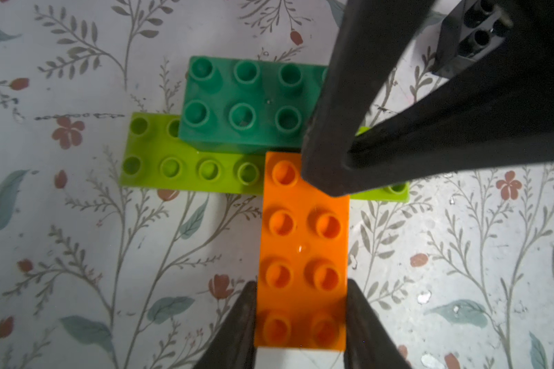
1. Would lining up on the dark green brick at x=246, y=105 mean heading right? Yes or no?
no
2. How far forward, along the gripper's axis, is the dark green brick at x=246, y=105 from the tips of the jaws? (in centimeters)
roughly 2.4 centimeters
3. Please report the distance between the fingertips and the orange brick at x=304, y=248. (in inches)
roughly 0.9 inches
